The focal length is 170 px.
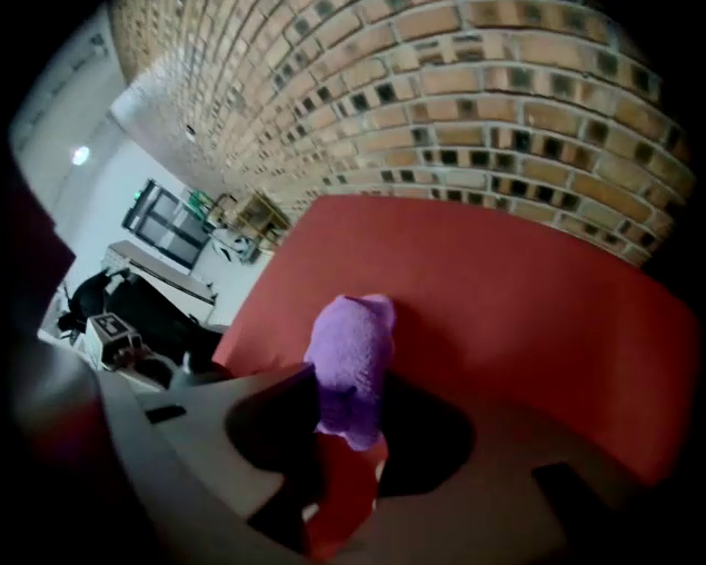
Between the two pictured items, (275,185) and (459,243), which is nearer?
(459,243)

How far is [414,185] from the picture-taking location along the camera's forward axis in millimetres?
473

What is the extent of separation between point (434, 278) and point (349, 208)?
20.9 cm

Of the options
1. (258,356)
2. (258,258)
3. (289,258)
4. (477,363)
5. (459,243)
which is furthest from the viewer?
(258,258)

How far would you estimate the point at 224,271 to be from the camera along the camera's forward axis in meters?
2.327

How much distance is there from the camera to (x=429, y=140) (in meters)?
0.314

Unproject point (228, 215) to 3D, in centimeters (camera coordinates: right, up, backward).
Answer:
(-131.9, 71.0, -145.2)

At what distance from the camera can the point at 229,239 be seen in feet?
5.646

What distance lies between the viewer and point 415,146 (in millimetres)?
350

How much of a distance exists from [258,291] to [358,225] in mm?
241

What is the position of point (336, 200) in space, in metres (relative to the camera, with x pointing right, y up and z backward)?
(-0.036, 0.176, -0.336)

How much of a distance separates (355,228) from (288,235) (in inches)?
7.15

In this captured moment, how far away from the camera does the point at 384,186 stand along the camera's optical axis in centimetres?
55.0

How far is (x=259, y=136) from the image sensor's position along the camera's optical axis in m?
0.566

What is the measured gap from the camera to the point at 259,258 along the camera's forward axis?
6.358 ft

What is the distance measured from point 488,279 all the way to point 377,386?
15.2 centimetres

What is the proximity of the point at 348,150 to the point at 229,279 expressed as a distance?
2432 millimetres

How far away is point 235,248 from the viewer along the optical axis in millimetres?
1771

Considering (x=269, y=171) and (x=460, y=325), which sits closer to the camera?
(x=460, y=325)

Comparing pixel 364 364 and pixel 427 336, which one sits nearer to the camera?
pixel 364 364

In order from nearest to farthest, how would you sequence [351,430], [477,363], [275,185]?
[351,430]
[477,363]
[275,185]

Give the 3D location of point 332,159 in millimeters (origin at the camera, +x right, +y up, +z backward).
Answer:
(-75, 466, -545)

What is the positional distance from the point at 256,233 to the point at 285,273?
4.224 ft
